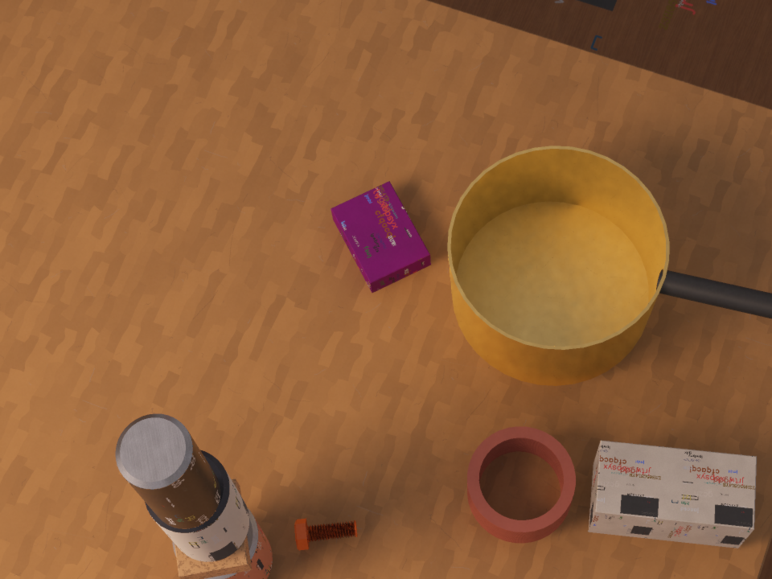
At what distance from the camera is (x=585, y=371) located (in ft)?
4.584

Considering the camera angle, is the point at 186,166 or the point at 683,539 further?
the point at 186,166

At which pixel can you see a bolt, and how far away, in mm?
[321,532], 1372 mm

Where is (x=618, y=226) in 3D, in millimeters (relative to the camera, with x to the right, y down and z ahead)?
(229, -62, 1478)

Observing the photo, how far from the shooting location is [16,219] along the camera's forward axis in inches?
59.88

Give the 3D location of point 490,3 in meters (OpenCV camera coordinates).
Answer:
(0.182, -0.496, 2.605)

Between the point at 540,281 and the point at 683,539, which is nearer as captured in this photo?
the point at 683,539

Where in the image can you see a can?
(168, 470)

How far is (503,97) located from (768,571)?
3.359ft

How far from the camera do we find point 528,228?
1485mm

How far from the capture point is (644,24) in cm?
257.5

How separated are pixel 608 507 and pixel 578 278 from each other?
258 millimetres

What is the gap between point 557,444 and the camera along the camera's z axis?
1359 millimetres

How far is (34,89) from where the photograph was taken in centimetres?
157.5

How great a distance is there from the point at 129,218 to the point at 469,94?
1.210 feet

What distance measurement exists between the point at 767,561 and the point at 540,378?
981 millimetres

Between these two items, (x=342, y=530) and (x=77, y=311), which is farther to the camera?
(x=77, y=311)

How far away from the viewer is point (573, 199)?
4.866 feet

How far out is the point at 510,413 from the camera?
1.422 metres
